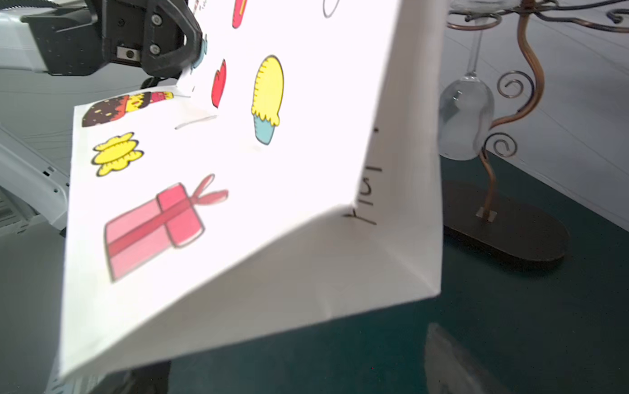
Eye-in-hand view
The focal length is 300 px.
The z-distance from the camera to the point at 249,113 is thirteen centimetres.
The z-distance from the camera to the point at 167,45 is twenty-three centimetres.
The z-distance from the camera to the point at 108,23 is twenty-two centimetres.
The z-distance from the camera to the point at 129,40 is twenty-three centimetres.
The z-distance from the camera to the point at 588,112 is fifty centimetres.
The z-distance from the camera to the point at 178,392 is thirty-nine centimetres.
